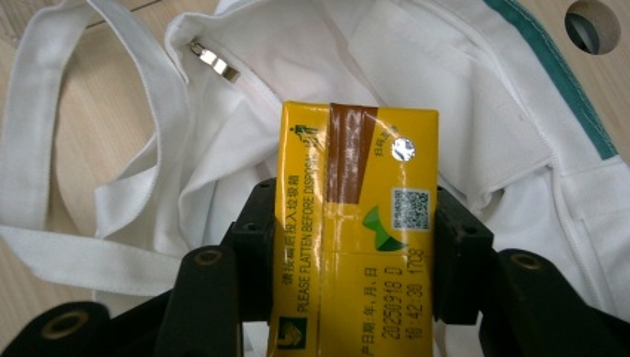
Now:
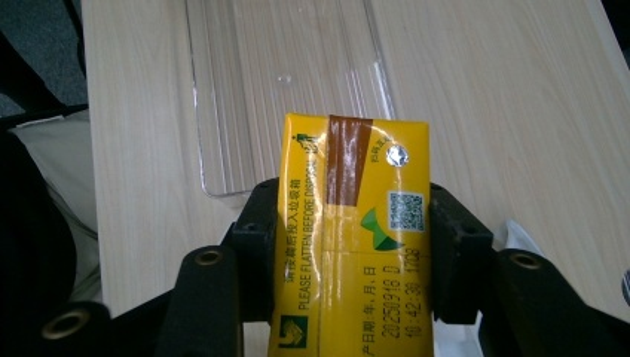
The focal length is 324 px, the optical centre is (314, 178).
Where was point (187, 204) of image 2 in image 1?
out of view
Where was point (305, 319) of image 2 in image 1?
moved
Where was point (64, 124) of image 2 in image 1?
out of view
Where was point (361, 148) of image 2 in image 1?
moved
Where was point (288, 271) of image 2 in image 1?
moved
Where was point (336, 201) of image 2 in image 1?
moved
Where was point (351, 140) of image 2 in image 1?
moved
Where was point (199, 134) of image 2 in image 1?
out of view
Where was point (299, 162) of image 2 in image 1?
moved
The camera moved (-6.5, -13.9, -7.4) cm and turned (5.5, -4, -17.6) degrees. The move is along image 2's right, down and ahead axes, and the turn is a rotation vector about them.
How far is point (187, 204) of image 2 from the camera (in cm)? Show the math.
In image 1: out of view, so can't triangulate
Depth by eye: about 30.8 cm
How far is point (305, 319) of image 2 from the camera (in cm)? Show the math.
In image 1: it moved, so can't triangulate
Depth by eye: about 6.6 cm
